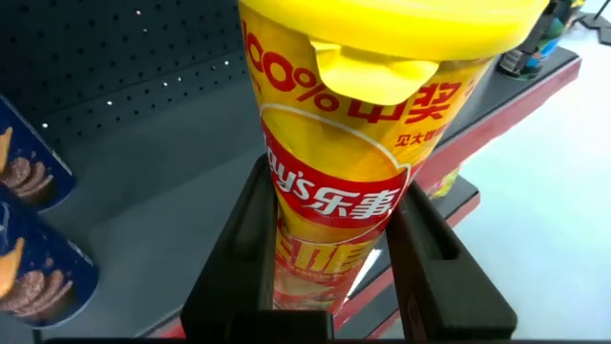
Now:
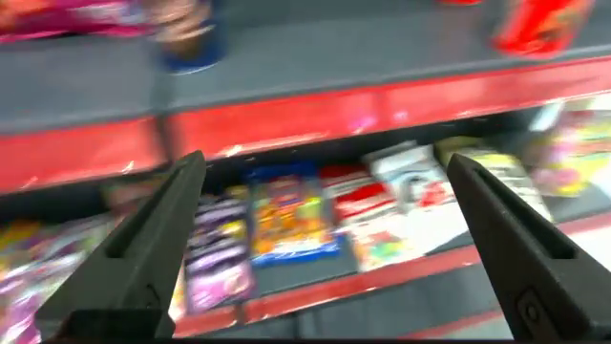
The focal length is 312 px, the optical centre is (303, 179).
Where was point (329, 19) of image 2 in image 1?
[197, 175]
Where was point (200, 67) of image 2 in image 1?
[76, 312]
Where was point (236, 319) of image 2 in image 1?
out of view
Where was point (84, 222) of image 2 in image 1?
out of view
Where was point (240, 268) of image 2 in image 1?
out of view
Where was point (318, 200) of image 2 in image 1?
hidden
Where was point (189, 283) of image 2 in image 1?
out of view
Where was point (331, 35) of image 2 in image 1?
[203, 205]
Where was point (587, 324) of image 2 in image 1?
on the gripper
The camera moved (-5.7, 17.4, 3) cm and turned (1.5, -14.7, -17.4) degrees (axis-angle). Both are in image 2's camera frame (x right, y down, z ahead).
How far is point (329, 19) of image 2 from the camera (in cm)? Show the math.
Match in image 1: (197, 175)
Lens distortion: small
Without the rotation = (197, 175) rotated by (-1.5, 14.7, 17.4) degrees = (284, 165)
Shift in y = 165 − 19 = 146 px
Pixels from centre = 165 − 179 = -14 px
Depth = (focal length × move down − pixels from centre × move ahead) / shift = (312 × 17.4 − (-14) × 3) / 146 = (5428.8 − (-42)) / 146 = 5470.8 / 146 = 37.5 cm
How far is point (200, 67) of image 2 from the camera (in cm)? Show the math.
Match in image 1: (76, 312)
Lens distortion: small
Without the rotation = (76, 312) rotated by (-1.5, 14.7, 17.4) degrees = (154, 249)
Shift in y = 249 − 67 = 182 px
Pixels from centre = 249 − 179 = 70 px
Depth = (focal length × move down − pixels from centre × move ahead) / shift = (312 × 17.4 − 70 × 3) / 182 = (5428.8 − 210) / 182 = 5218.8 / 182 = 28.7 cm
